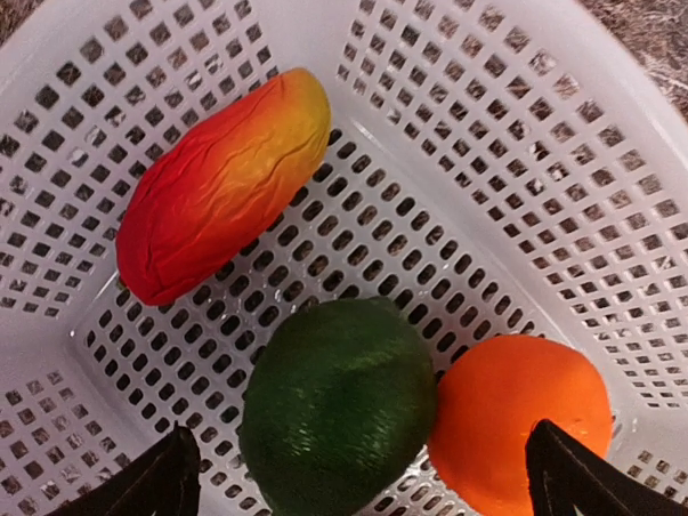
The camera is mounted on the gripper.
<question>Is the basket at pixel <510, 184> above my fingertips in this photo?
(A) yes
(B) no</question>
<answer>A</answer>
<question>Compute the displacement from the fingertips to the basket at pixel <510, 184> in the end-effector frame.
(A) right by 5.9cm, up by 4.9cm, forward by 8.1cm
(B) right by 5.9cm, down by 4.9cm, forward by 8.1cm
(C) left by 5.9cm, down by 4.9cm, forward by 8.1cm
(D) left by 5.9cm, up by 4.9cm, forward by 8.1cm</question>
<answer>A</answer>
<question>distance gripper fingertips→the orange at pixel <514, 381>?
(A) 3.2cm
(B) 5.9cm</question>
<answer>B</answer>
